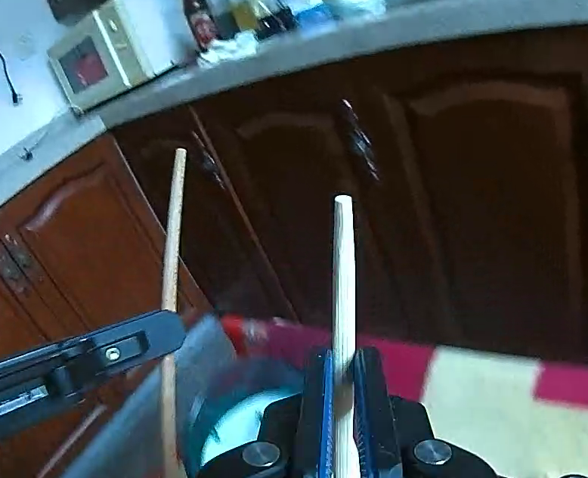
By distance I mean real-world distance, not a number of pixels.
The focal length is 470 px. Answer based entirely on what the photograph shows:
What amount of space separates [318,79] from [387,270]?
1.369ft

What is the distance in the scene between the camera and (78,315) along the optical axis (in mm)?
1182

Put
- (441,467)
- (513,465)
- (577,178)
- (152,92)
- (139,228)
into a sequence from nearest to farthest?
1. (441,467)
2. (513,465)
3. (577,178)
4. (152,92)
5. (139,228)

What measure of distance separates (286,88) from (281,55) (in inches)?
2.76

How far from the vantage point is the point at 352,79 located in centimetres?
71.3

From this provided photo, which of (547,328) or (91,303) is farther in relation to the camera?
(91,303)

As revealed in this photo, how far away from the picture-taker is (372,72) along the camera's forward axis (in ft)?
2.244

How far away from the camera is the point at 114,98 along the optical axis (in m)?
1.415

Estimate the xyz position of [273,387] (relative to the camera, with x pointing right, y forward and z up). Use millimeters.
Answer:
(-17, 346, -114)

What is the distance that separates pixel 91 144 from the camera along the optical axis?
1.186 meters

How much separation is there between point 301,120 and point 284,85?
0.072 meters

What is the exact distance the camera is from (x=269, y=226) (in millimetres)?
1080

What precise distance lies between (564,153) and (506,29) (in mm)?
200

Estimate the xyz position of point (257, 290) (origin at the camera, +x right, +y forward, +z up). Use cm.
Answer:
(-10.2, 128.6, -14.3)

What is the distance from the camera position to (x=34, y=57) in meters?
1.485

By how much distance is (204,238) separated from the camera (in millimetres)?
1277

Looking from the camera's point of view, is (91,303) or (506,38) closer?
(506,38)

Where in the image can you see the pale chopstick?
(344, 282)
